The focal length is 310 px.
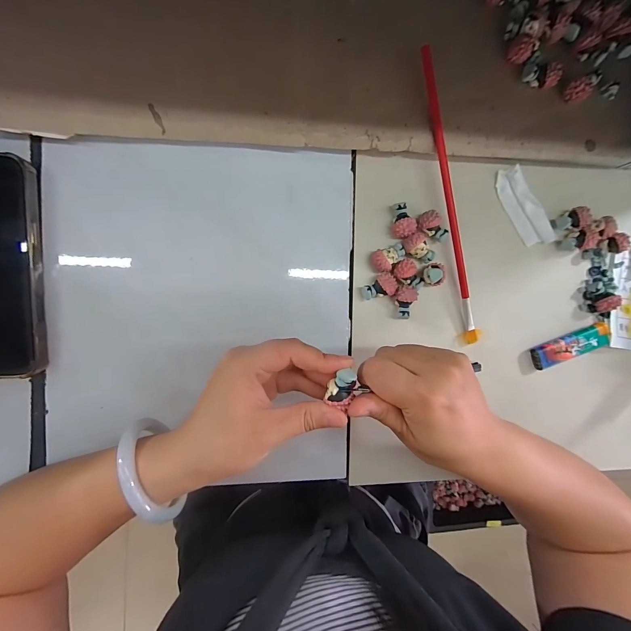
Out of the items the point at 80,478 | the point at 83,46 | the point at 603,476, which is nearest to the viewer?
the point at 80,478

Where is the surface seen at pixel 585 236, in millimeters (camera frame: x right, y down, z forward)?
(248, -72, 285)

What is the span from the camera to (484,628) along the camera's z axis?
0.21 meters

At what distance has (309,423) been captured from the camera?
0.18 meters

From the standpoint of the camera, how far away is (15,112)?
0.22 metres

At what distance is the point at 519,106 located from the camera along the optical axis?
27.1 centimetres

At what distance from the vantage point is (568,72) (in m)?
0.28

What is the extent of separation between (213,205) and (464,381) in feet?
0.77

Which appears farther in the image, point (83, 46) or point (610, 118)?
point (610, 118)

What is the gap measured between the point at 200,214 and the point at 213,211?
0.036ft

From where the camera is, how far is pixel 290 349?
183 millimetres

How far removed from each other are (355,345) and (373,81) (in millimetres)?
220

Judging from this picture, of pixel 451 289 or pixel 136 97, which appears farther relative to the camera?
pixel 451 289

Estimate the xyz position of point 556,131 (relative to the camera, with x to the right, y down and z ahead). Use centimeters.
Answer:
(21.6, -16.4, 27.8)

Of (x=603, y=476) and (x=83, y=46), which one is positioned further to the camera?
(x=603, y=476)

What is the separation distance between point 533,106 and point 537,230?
107mm

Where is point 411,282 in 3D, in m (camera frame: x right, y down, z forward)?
(0.084, -0.029, 0.273)

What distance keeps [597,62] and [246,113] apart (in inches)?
11.87

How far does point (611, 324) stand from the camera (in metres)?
0.30

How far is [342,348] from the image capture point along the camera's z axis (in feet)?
0.92

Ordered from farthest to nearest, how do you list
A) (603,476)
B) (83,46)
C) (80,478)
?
(603,476) > (83,46) > (80,478)

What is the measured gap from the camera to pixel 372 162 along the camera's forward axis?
0.28 m

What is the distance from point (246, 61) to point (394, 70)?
0.12 m
